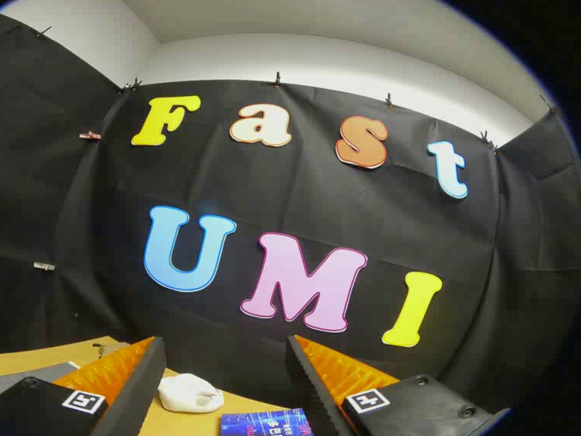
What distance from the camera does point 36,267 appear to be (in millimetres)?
659

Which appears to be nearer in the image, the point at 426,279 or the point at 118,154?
the point at 426,279

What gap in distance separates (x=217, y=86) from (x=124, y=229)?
0.88 meters

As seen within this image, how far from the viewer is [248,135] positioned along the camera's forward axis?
3.052 feet

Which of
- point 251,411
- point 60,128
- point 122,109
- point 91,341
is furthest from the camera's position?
point 122,109

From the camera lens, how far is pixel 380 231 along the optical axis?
82.5 cm

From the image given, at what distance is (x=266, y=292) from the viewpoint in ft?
2.57

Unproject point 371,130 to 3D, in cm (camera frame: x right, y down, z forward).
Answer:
(33.4, -39.2, 91.3)

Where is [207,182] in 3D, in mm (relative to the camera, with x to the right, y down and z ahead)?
(-301, -157, 891)

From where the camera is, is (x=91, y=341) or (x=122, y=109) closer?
(x=91, y=341)

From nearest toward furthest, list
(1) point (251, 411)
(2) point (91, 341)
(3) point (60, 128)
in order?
(1) point (251, 411) → (2) point (91, 341) → (3) point (60, 128)

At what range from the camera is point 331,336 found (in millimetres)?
747

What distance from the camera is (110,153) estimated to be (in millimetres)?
977

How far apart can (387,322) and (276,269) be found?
446 mm

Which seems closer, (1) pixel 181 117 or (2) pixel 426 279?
(2) pixel 426 279

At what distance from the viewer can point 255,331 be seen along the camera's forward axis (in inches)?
29.56

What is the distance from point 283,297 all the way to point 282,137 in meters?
0.66

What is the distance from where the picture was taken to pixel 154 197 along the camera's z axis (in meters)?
0.90

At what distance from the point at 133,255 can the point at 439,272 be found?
1.17 metres

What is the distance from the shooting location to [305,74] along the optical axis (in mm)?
1054

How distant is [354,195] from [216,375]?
0.88 metres

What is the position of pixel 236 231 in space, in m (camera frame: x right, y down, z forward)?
(-0.181, 0.052, 0.839)

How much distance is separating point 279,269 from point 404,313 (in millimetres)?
485
